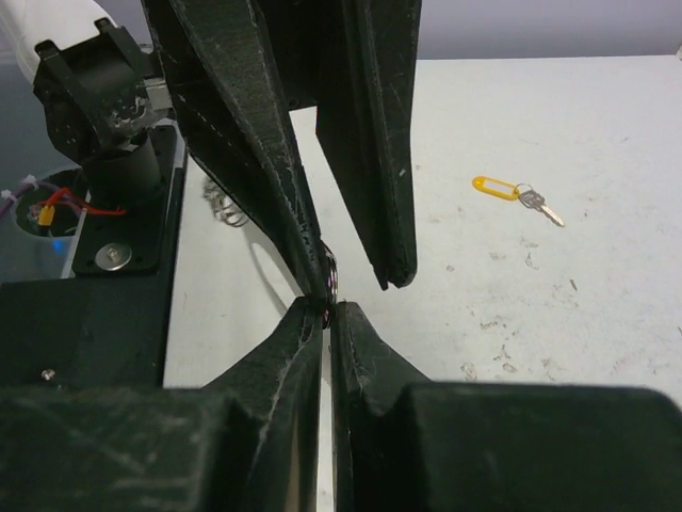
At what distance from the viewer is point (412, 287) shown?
399 mm

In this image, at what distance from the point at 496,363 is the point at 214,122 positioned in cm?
29.7

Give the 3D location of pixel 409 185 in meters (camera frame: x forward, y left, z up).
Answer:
(0.125, -0.018, 0.019)

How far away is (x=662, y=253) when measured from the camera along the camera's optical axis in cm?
44.1

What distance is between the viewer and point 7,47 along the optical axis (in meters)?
0.597

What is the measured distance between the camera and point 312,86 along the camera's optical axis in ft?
0.527

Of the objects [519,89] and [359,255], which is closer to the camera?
[359,255]

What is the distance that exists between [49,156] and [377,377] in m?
0.518

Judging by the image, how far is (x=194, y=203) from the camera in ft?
1.472

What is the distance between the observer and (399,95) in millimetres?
118

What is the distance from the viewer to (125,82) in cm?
33.9

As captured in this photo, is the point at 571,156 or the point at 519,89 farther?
the point at 519,89

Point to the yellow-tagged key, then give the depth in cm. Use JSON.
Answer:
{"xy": [510, 192], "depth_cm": 48.4}

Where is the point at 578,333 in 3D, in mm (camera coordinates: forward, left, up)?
(379, -194, -63)

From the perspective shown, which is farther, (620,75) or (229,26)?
(620,75)

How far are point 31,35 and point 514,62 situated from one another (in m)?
0.591

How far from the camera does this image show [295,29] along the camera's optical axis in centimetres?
14.2

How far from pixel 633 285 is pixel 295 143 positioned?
1.341ft
